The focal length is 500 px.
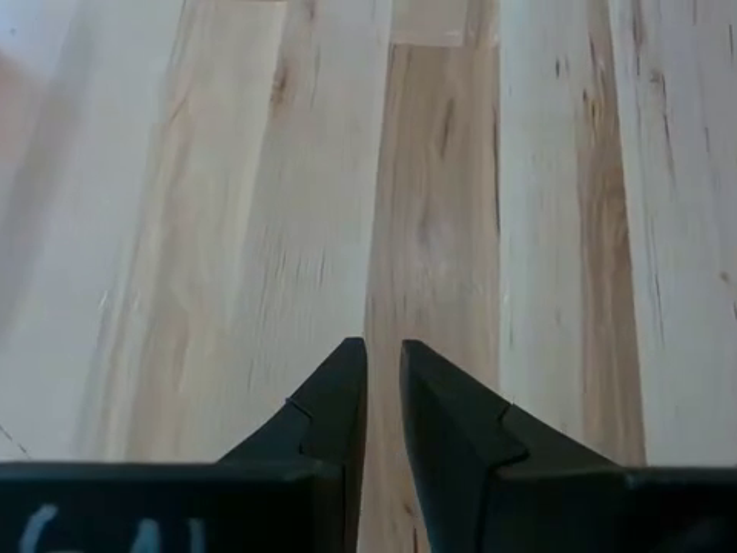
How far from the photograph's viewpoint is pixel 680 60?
0.647 feet

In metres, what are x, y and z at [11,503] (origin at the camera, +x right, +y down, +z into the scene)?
(-0.024, 0.016, 0.032)

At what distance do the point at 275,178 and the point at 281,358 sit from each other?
0.066 metres

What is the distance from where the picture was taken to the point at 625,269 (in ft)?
0.546

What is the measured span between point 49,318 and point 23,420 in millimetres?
32

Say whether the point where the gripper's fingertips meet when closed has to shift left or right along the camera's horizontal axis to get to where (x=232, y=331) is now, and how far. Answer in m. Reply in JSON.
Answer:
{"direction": "left", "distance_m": 0.048}

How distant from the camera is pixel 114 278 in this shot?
0.161 meters

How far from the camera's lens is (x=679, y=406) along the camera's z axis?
0.495 ft

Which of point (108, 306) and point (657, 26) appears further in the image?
point (657, 26)

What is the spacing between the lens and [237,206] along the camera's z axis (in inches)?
6.87

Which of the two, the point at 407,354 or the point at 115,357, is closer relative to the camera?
the point at 407,354

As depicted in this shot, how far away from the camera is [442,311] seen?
16.1 cm

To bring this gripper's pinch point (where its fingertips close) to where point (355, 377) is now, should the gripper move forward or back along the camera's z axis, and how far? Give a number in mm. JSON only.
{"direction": "back", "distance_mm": 26}

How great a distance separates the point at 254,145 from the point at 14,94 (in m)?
0.101

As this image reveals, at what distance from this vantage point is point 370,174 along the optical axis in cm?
18.0

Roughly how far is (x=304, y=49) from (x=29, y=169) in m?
0.115

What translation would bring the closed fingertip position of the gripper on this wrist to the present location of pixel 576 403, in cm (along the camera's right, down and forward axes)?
(5.7, 1.8, 4.1)

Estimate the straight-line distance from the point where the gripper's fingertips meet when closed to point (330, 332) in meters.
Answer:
0.050

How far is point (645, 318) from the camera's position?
0.527ft

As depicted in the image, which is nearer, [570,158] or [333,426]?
[333,426]

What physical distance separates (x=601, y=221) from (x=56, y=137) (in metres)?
0.202

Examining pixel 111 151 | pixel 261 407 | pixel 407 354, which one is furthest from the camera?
pixel 111 151

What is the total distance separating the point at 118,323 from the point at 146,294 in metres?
0.013

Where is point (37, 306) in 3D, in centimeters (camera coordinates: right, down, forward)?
(-10.9, 1.0, 15.7)

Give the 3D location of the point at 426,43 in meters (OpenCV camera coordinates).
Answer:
(0.023, -0.092, 0.199)

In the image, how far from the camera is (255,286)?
162 millimetres

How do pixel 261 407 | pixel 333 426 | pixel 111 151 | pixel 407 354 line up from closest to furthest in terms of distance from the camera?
pixel 333 426
pixel 407 354
pixel 261 407
pixel 111 151
